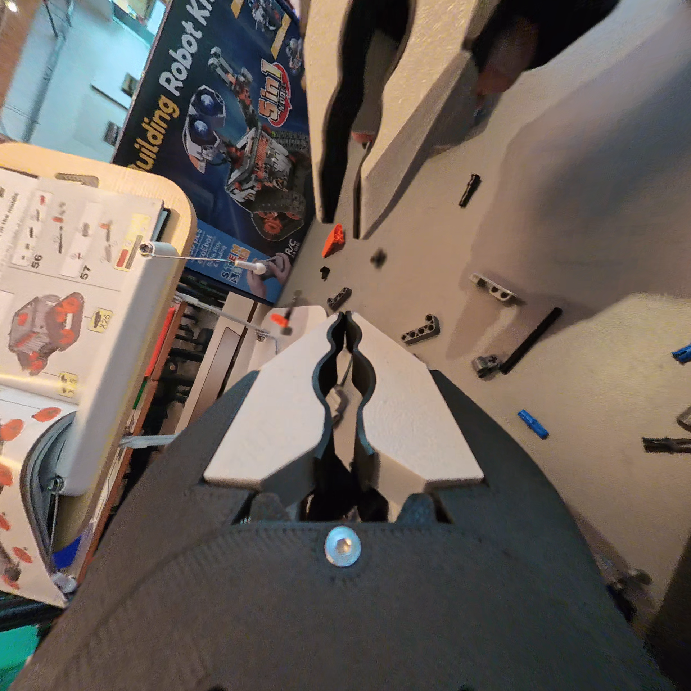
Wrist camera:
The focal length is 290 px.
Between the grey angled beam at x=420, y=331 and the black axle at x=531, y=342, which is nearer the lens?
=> The black axle.
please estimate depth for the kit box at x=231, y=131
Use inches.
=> 13.3 in.
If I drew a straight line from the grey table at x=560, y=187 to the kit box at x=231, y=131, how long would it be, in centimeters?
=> 34.3 cm.
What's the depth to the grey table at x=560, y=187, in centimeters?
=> 18.6 cm.
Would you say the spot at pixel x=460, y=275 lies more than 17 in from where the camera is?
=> No.
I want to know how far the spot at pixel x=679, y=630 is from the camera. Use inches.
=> 4.0 in.
